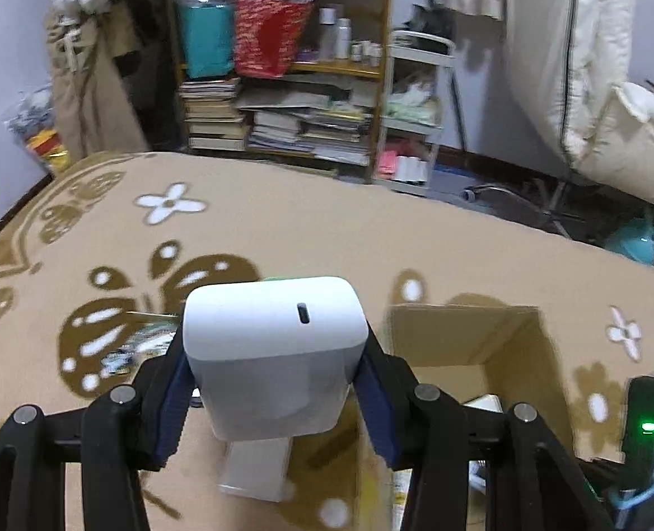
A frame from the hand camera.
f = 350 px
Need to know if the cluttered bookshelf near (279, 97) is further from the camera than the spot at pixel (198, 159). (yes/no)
Yes.
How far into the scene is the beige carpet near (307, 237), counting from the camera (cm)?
About 44.0 cm.
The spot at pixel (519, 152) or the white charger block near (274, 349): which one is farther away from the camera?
The spot at pixel (519, 152).
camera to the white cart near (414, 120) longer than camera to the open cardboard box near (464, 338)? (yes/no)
Yes.
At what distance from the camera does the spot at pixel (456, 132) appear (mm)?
About 1296 mm.
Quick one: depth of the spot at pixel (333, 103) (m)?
About 1.085 m.
